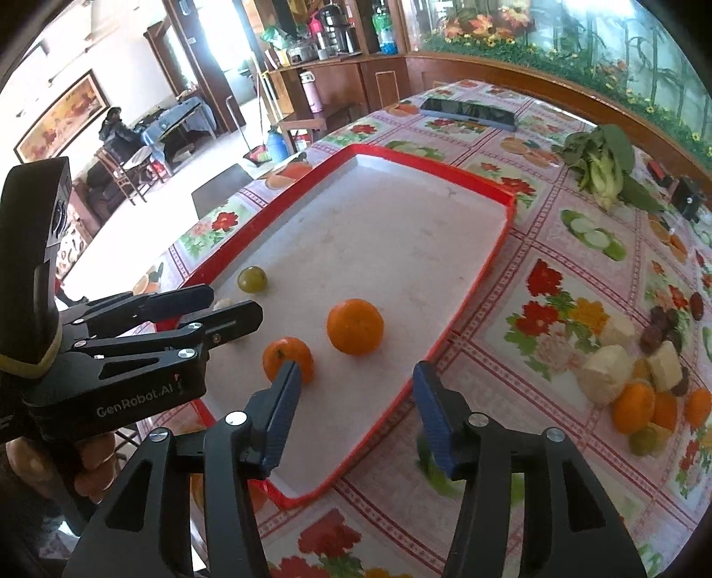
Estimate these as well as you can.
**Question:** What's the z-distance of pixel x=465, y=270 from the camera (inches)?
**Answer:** 7.9 inches

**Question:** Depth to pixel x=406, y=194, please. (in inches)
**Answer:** 10.3 inches

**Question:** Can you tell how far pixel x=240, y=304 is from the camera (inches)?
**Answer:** 5.5 inches

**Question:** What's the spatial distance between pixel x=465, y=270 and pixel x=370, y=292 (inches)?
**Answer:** 3.1 inches

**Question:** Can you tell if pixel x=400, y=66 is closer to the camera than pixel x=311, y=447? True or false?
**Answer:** false

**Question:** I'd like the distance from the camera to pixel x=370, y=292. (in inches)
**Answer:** 8.2 inches

